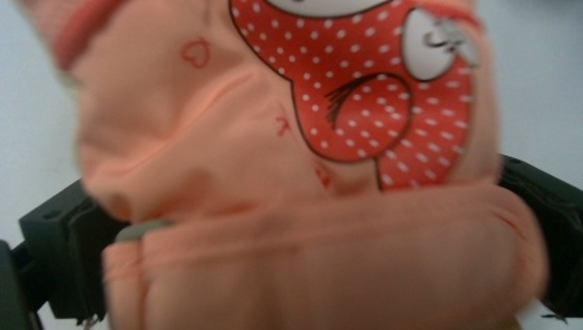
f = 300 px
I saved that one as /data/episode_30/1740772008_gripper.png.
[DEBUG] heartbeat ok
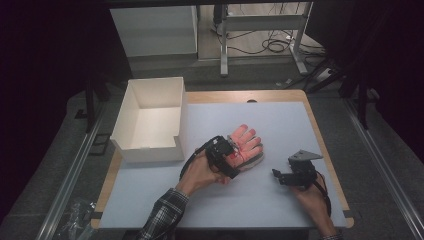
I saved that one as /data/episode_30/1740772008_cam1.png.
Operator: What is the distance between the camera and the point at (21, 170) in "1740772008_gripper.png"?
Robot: 5.0 in.
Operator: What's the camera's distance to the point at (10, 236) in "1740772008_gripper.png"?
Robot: Roughly 4.8 in from the viewpoint.
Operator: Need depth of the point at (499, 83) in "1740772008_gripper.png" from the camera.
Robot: 5.5 in or so.
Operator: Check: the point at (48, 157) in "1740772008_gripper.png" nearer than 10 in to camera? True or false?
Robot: true
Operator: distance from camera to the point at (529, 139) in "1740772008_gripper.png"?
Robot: 5.3 in.
